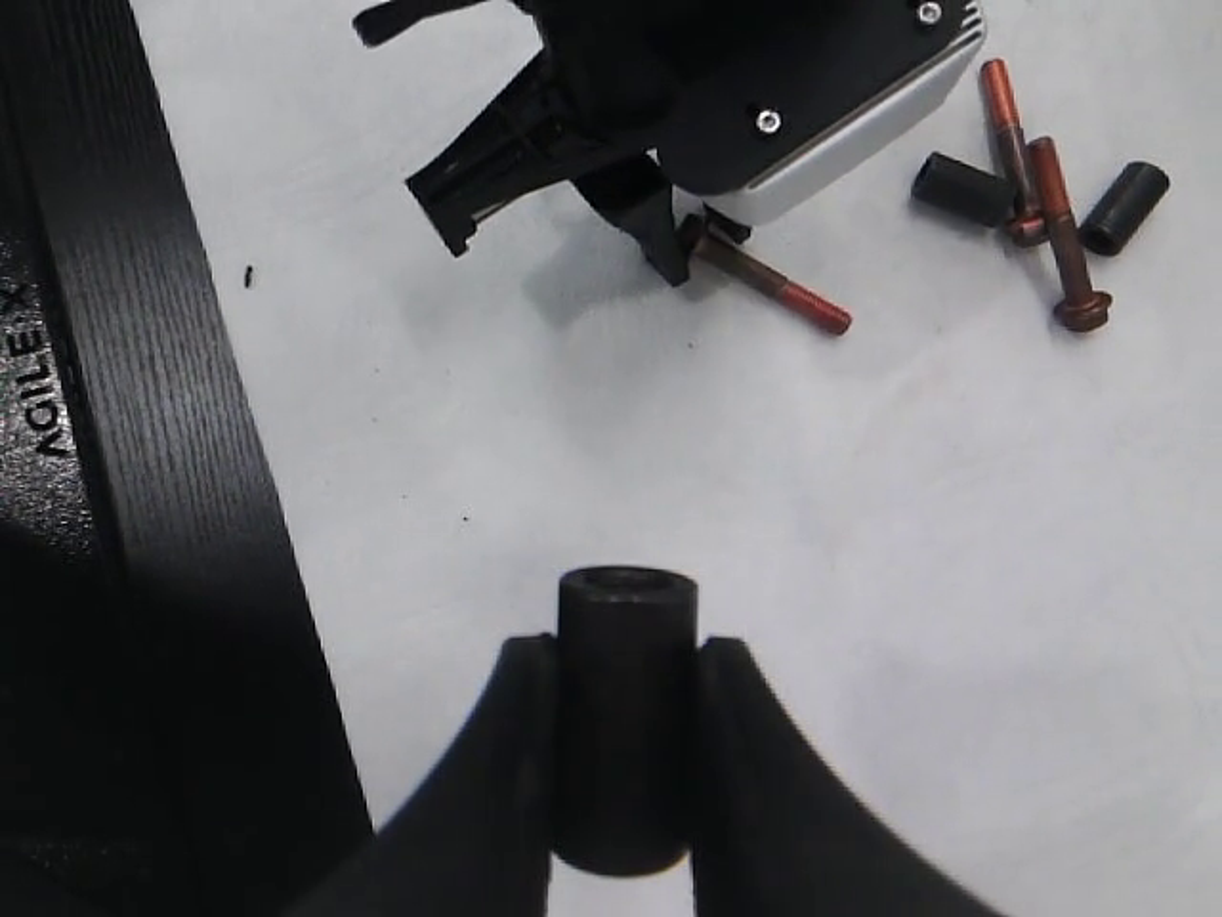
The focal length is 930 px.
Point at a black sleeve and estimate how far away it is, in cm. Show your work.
Pixel: (629, 717)
Edge pixels: (622, 876), (629, 568)
Span in pixels = sqrt((629 - 622)^2 + (876 - 568)^2) = 308 px
Actual span: about 3.4 cm
Distance from the camera = focal length * actual span / span in pixels = 930 * 3.4 / 308 = 10.3 cm
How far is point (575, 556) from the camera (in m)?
0.350
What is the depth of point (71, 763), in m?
0.332
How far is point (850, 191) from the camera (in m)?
0.367
